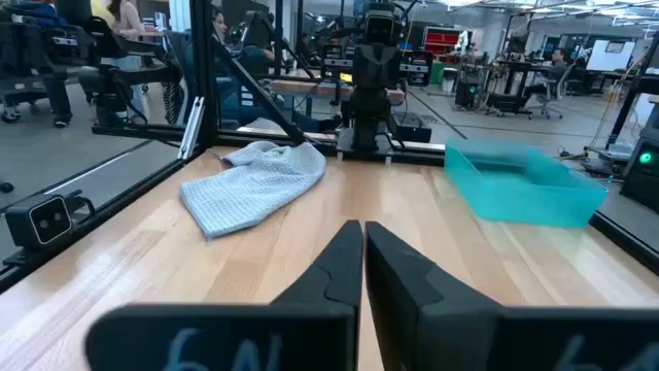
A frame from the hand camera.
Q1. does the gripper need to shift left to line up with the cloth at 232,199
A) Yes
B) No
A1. A)

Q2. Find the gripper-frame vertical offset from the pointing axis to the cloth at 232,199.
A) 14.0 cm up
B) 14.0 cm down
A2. B)

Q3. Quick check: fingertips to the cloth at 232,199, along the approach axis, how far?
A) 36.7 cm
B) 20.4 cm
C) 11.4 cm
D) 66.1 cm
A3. A)

